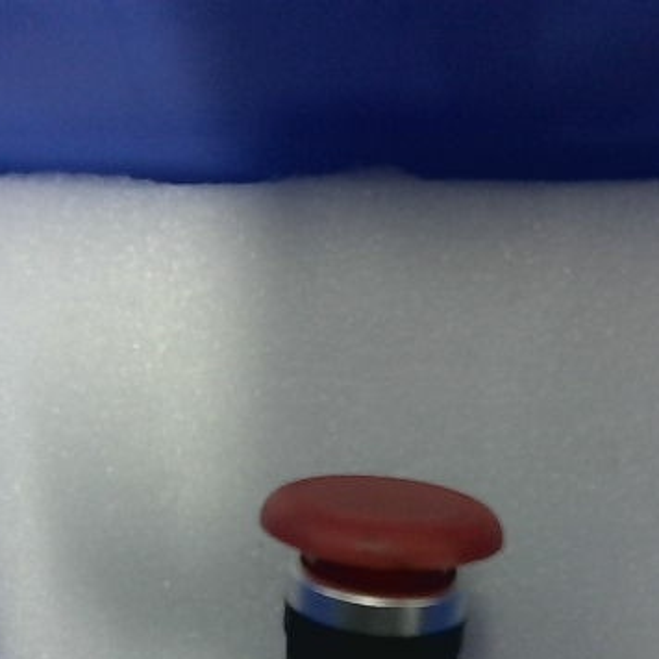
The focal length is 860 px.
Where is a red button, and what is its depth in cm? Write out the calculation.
Pixel: (367, 532)
Edges: (262, 520), (497, 549)
Size in pixels = √((497 − 262)² + (549 − 520)²) = 237 px
True size ≈ 4.0 cm
Distance = focal length × true size / size in pixels = 860 × 4.0 / 237 = 14.5 cm
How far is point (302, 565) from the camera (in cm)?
14.3
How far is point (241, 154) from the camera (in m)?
0.158
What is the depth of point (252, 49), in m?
0.134
